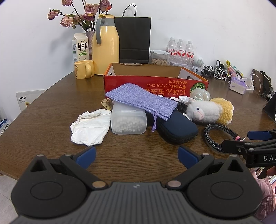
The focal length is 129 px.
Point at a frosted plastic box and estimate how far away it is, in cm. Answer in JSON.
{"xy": [128, 121], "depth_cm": 23.1}
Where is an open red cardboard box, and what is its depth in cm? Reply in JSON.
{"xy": [155, 80], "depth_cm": 34.9}
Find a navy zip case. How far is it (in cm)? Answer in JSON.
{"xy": [177, 127], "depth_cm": 22.7}
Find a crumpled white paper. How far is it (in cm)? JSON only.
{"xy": [91, 126], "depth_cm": 24.3}
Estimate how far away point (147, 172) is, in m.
0.18
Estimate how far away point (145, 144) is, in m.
0.23
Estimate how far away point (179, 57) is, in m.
0.76
